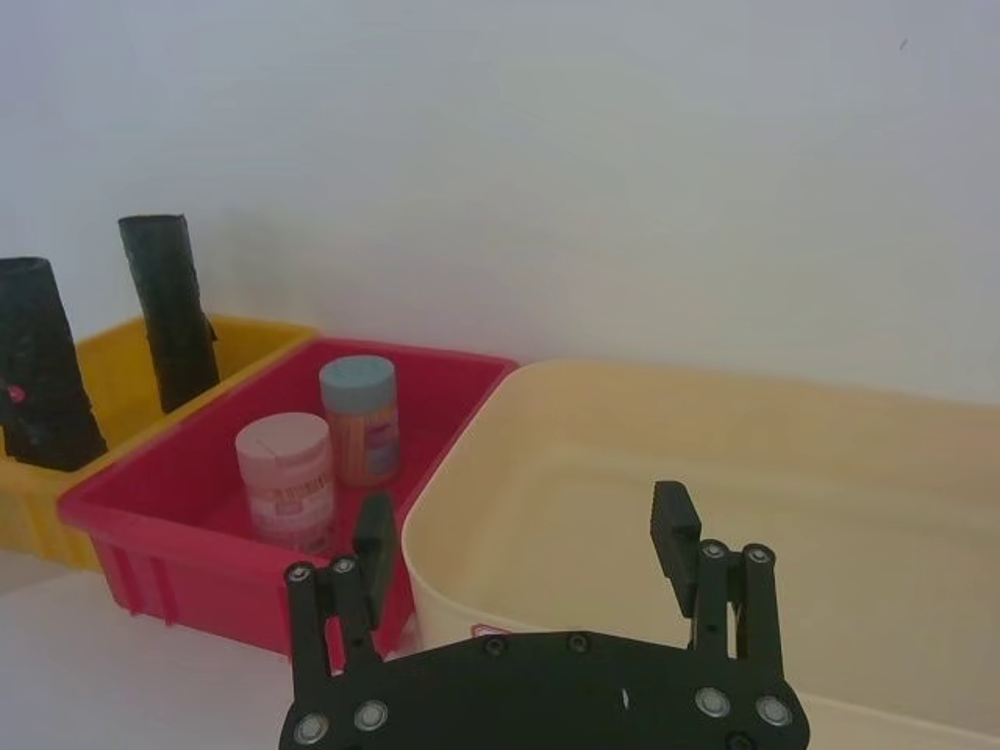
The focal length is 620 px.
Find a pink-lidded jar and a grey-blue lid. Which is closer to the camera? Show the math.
Pink-lidded jar: at (283, 449), depth ≈ 31.7 cm
Grey-blue lid: at (360, 383), depth ≈ 38.8 cm
Compare the depths: 31.7 < 38.8
Answer: pink-lidded jar
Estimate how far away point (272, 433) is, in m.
0.328
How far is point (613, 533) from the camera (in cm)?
37.8
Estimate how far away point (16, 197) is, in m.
0.576
